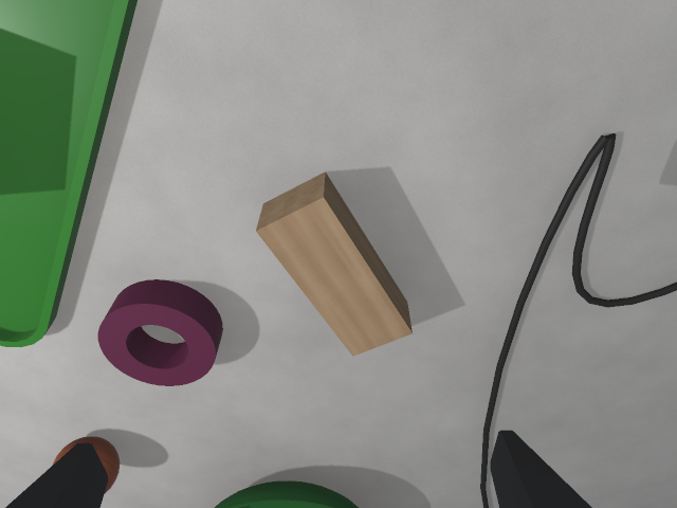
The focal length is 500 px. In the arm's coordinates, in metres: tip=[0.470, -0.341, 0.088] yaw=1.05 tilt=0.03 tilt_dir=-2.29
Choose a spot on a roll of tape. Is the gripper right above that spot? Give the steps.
Roll of tape: at (156, 354)
Where the gripper would land: (318, 215)
Gap right in the picture ≈ -0.094 m
Gap up in the picture ≈ -0.095 m
Picture right, in the arm's axes = (cos(yaw), sin(yaw)) = (cos(1.05), sin(1.05)) = (0.498, 0.867)
Picture up, in the arm's axes = (-sin(yaw), cos(yaw)) = (-0.867, 0.498)
Move = gap right × picture right + gap up × picture up = -0.094 × (0.498, 0.867) + (-0.095) × (-0.867, 0.498) = (0.036, -0.129) m
Goal = tip + move = (0.470, -0.341) + (0.036, -0.129) = (0.506, -0.470) m
Distance to move = √(0.036² + (-0.129)²) = 0.134 m
Lined up (within 0.02 m)? 0.134 ≥ 0.02, so no
